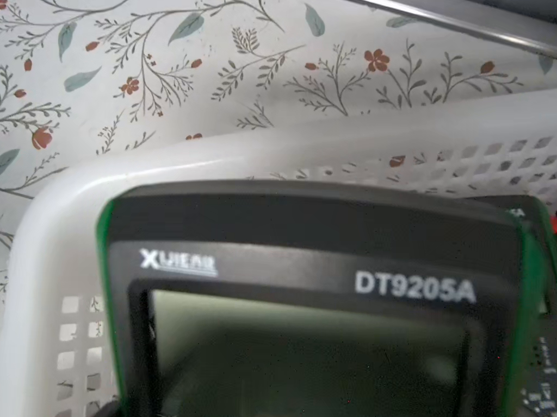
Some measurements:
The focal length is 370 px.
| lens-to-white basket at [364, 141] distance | 154mm |
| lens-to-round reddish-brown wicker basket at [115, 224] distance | no round reddish-brown wicker basket in view |
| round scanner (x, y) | round scanner not found |
